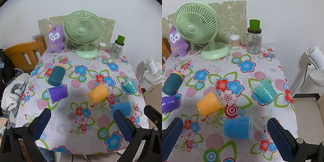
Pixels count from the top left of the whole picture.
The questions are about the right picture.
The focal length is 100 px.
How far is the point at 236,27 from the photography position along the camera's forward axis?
0.579m

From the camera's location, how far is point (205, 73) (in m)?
0.470

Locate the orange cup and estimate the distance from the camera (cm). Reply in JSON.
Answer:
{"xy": [210, 103], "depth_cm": 30.6}

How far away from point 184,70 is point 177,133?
0.492m

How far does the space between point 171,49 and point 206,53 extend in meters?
0.263

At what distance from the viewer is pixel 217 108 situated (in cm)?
31.6

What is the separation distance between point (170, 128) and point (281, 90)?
40.8 centimetres

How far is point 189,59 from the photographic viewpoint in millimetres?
554

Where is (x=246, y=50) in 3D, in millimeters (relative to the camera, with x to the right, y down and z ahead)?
(23, -177, 594)

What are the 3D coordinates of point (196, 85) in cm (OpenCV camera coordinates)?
(-20.3, 1.8, 42.2)

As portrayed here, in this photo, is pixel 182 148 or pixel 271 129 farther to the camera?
pixel 182 148

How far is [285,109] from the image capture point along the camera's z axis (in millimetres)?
355

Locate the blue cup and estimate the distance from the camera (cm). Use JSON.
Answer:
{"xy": [238, 129], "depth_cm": 25.2}

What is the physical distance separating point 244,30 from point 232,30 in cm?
7.1

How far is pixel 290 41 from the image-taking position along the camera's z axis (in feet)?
2.122

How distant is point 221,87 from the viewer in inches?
16.32

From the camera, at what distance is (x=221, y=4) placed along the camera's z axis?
0.458 meters

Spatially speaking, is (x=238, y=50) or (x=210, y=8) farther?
(x=238, y=50)

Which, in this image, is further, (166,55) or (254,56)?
(166,55)
